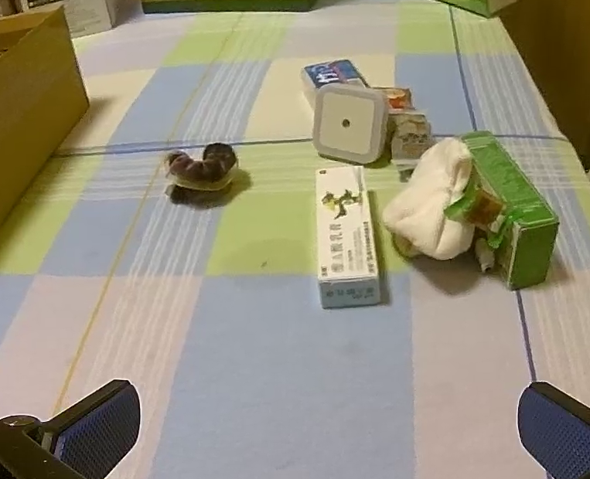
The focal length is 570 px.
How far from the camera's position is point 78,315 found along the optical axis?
0.408m

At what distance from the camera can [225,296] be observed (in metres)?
0.408

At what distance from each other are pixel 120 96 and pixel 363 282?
1.398ft

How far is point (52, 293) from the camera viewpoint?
0.427 metres

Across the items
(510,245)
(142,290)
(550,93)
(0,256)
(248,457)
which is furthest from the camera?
(550,93)

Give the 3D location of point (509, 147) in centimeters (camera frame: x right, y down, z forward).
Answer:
(19.7, -8.5, 50.5)

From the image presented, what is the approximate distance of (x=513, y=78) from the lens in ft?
1.967

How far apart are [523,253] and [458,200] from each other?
58 millimetres

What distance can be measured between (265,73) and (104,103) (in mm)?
192

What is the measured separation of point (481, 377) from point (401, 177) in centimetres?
21.0

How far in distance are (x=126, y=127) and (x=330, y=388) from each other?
391 mm

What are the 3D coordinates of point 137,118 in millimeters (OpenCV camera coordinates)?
(-173, -132, 609)

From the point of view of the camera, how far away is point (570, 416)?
0.326ft

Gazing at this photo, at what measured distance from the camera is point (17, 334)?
15.68 inches

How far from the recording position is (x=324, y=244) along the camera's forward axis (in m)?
0.398

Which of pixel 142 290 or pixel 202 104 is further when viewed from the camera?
pixel 202 104

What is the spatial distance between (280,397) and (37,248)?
26.6 centimetres

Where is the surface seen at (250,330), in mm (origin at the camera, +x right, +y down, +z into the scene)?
(-30, 60, 383)

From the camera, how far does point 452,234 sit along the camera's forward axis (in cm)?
36.4

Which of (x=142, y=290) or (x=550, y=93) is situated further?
(x=550, y=93)

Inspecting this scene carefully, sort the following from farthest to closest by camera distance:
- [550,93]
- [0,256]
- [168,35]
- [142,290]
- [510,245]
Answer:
1. [550,93]
2. [168,35]
3. [0,256]
4. [142,290]
5. [510,245]

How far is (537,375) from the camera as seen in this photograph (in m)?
0.329

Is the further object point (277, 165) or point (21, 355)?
point (277, 165)
